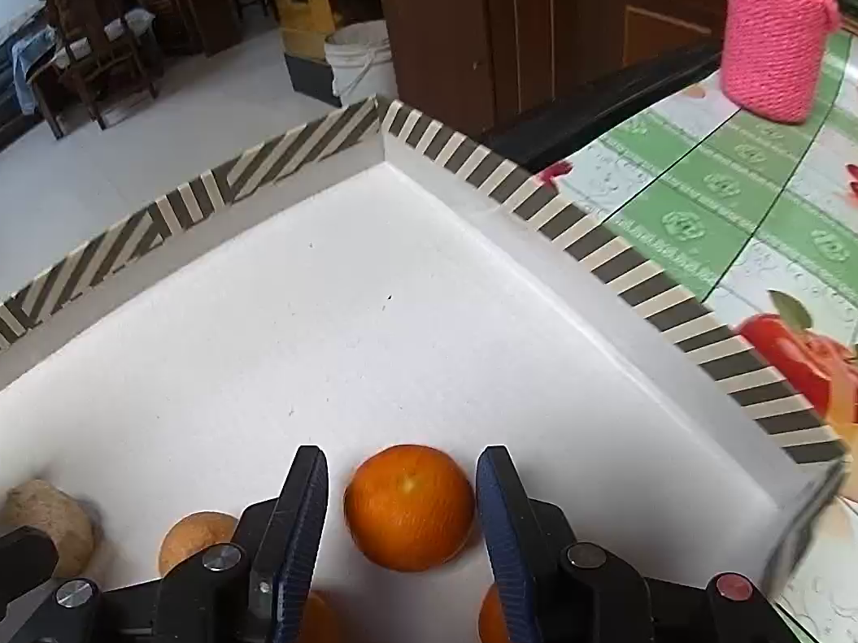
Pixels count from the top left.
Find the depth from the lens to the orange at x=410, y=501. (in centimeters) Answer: The range from the camera to the orange at x=410, y=501 is 11 centimeters.
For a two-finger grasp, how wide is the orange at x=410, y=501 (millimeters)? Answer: The real width of the orange at x=410, y=501 is roughly 31 millimeters.
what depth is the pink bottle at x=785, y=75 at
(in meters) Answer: The depth of the pink bottle at x=785, y=75 is 0.22 meters.
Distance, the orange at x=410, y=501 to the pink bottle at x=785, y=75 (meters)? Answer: Taking depth into account, the orange at x=410, y=501 and the pink bottle at x=785, y=75 are 0.35 meters apart.
